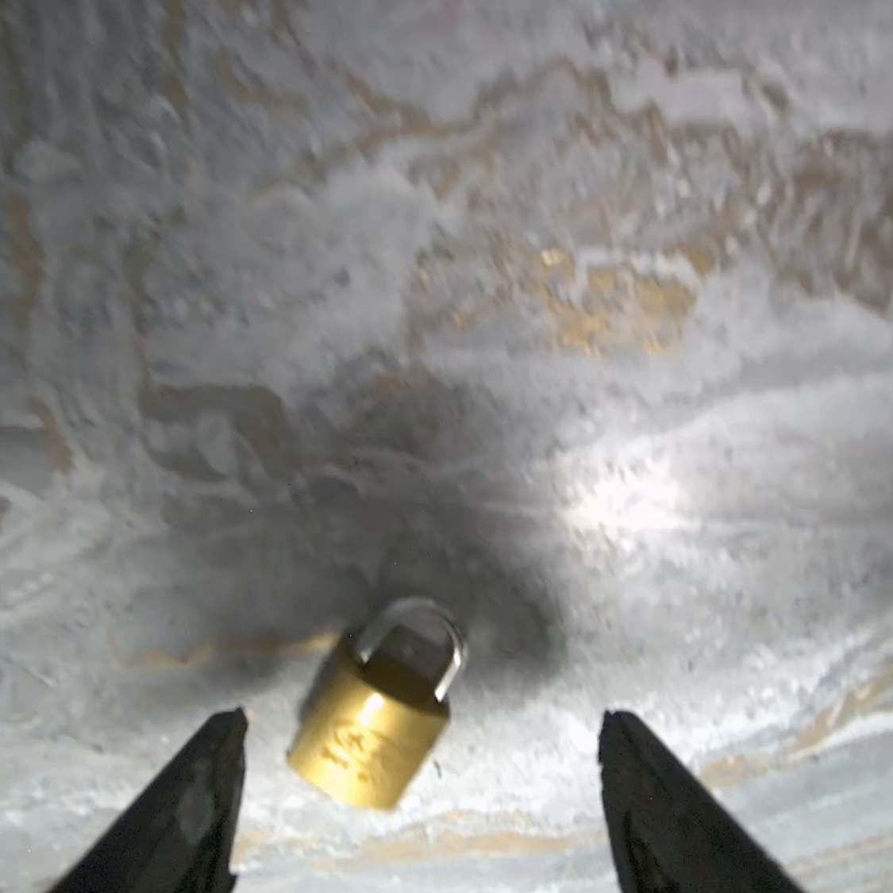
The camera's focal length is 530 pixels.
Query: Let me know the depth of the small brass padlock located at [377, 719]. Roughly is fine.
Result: 10 cm.
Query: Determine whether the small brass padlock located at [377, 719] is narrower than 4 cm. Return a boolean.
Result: True
